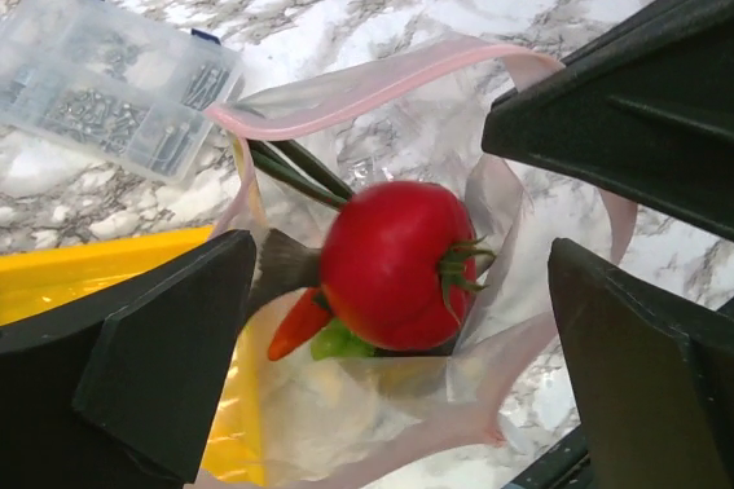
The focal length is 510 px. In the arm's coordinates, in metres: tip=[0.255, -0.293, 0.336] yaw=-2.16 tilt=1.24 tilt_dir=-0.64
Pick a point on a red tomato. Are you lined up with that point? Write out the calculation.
Red tomato: pixel (392, 233)
Where the gripper would land if it went straight down: (380, 285)
Error right in the image ≈ 0.004 m
Error up in the image ≈ 0.021 m
Image right, in the arm's axes = (cos(yaw), sin(yaw)) = (cos(-2.16), sin(-2.16)) = (-0.556, -0.831)
Image up, in the arm's axes = (-sin(yaw), cos(yaw)) = (0.831, -0.556)
Move = error right · image right + error up · image up = 0.004 · (-0.556, -0.831) + 0.021 · (0.831, -0.556) = (0.015, -0.015) m
New position = tip + move = (0.255, -0.293) + (0.015, -0.015) = (0.270, -0.308) m
Length of the move = √(0.015² + (-0.015)²) = 0.021 m
Lined up (within 0.02 m)? 0.021 ≥ 0.02, so no
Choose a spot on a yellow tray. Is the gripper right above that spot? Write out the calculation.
Yellow tray: pixel (44, 278)
Where the gripper would land if it went straight down: (380, 285)
Error right in the image ≈ -0.249 m
Error up in the image ≈ 0.037 m
Image right, in the arm's axes = (cos(yaw), sin(yaw)) = (cos(-2.16), sin(-2.16)) = (-0.556, -0.831)
Image up, in the arm's axes = (-sin(yaw), cos(yaw)) = (0.831, -0.556)
Move = error right · image right + error up · image up = -0.249 · (-0.556, -0.831) + 0.037 · (0.831, -0.556) = (0.169, 0.186) m
New position = tip + move = (0.255, -0.293) + (0.169, 0.186) = (0.424, -0.107) m
Length of the move = √(0.169² + 0.186²) = 0.251 m
Lined up (within 0.02 m)? 0.251 ≥ 0.02, so no
